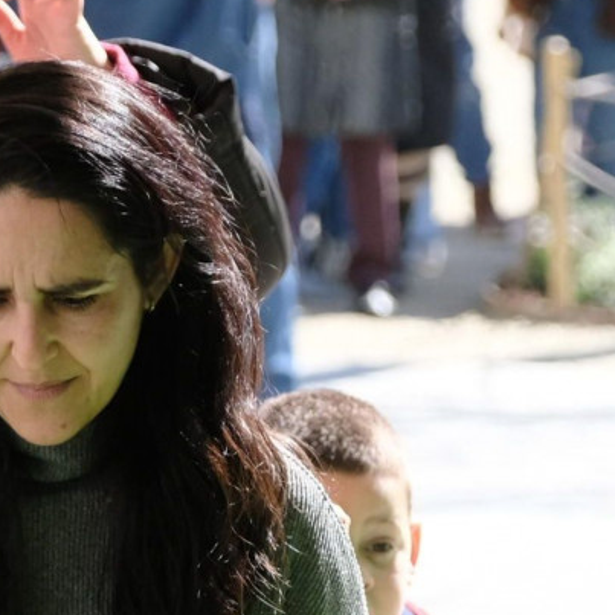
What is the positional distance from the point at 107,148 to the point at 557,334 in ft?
42.7

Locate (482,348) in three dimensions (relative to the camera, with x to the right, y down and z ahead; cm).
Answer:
(65, 15, 1656)

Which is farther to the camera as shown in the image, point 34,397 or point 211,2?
point 211,2

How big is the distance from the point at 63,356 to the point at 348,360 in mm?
11903

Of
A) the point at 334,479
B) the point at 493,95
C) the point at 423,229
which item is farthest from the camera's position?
the point at 493,95

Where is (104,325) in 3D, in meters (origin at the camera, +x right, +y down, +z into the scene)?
(-0.19, 0.02, 4.19)

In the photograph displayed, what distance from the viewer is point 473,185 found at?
65.8 feet

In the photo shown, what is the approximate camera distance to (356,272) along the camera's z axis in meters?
17.3

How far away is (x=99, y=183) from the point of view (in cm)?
413

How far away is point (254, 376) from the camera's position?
4.44 m

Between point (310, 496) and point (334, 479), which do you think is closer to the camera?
point (310, 496)

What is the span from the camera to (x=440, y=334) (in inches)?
664

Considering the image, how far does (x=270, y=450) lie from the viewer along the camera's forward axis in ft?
14.5

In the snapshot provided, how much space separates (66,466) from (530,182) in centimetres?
1817

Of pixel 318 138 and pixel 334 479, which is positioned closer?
pixel 334 479

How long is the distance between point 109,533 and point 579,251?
1366cm

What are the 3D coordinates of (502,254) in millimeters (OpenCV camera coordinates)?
(868, -237, 19758)

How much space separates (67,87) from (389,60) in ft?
41.0

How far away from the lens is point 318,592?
4362 mm

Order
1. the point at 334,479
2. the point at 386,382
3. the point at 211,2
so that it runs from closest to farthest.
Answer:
1. the point at 334,479
2. the point at 211,2
3. the point at 386,382

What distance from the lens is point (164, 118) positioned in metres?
4.35

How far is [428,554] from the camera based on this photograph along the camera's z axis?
12.1 m

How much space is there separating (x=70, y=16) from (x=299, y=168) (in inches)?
452
